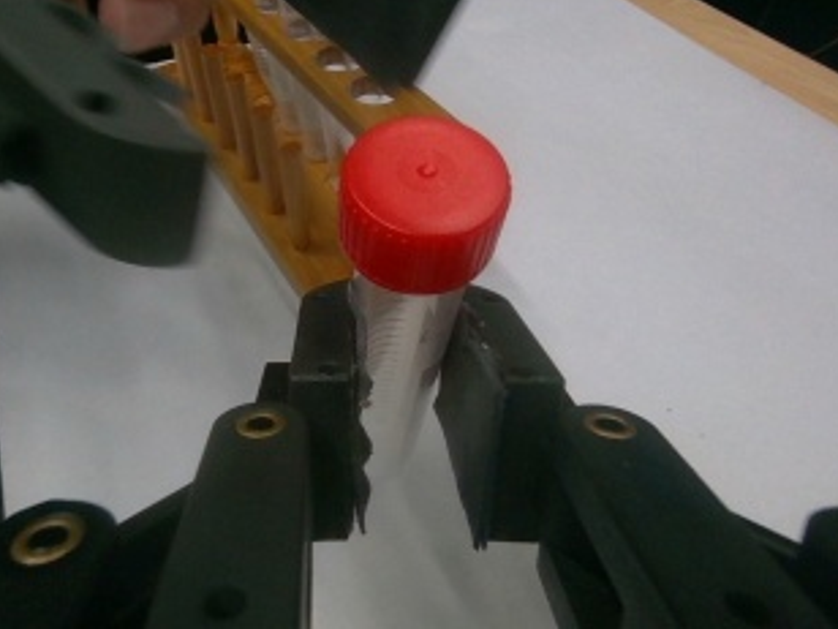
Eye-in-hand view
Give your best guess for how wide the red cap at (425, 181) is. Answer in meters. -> Somewhere near 0.017m.
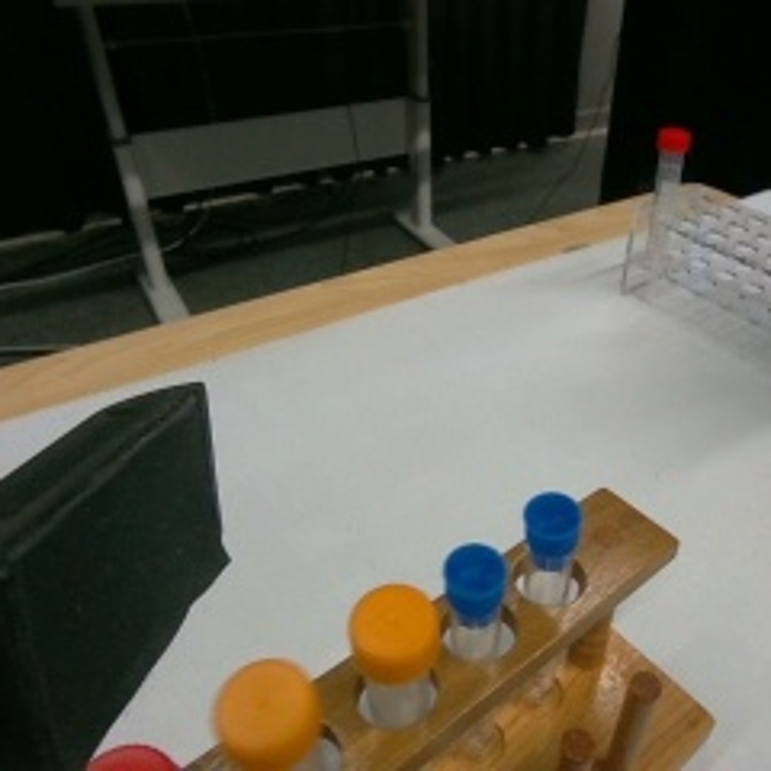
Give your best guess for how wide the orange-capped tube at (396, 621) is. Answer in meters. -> Somewhere near 0.019m.
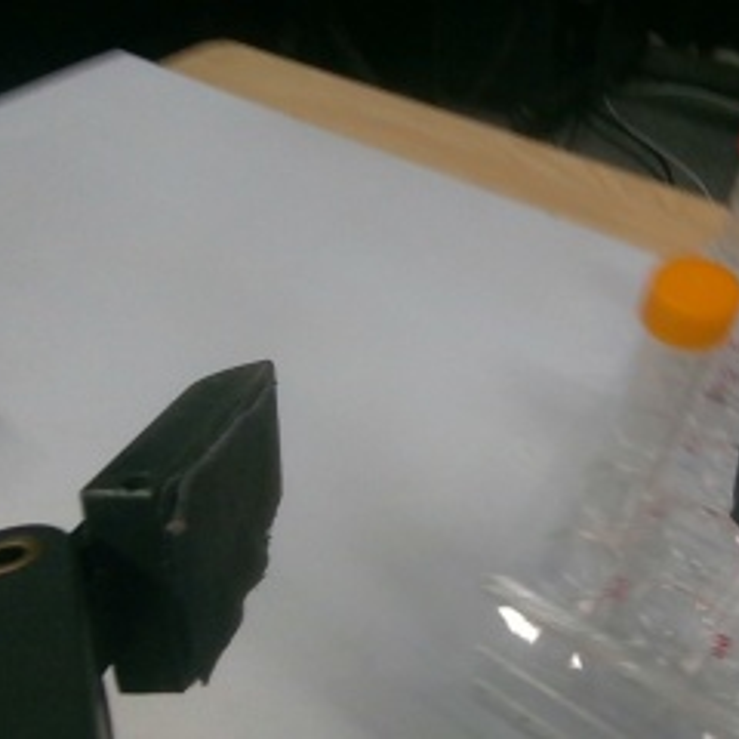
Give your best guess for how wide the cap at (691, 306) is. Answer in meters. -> Somewhere near 0.019m.
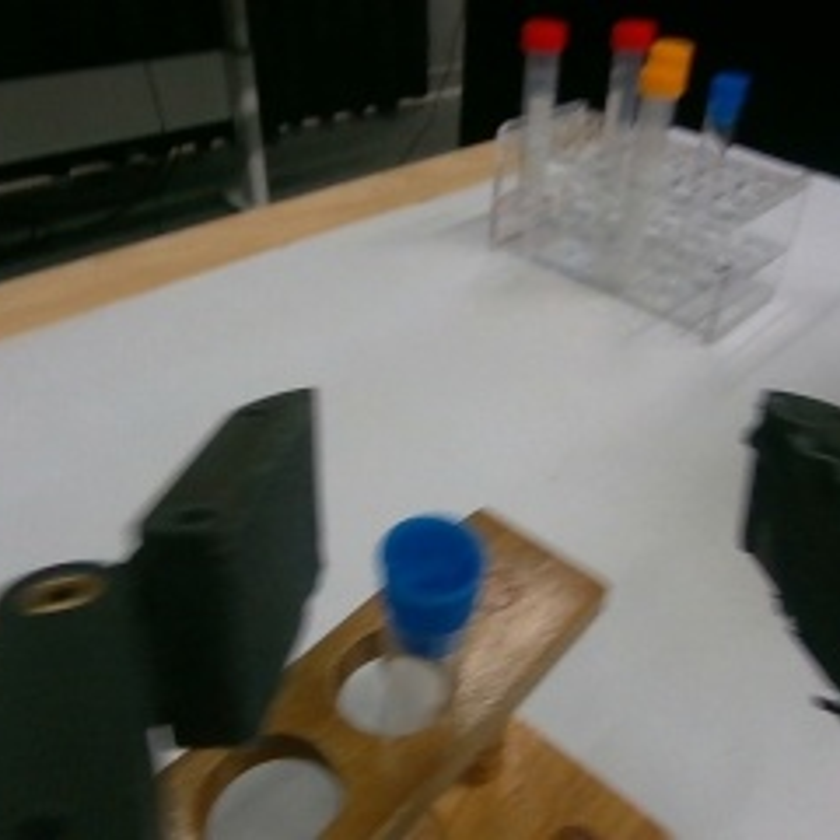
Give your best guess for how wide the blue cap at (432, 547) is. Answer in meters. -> Somewhere near 0.014m.
